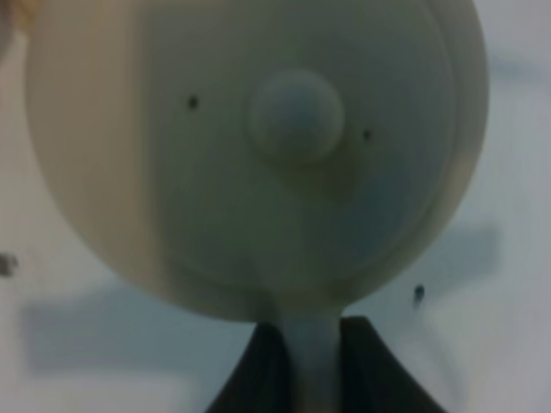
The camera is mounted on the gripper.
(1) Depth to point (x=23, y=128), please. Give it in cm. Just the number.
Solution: 18.0
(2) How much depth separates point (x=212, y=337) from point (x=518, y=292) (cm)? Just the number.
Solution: 6.0
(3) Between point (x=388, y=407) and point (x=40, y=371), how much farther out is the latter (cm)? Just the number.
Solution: 11.1
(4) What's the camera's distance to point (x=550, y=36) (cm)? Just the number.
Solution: 26.6
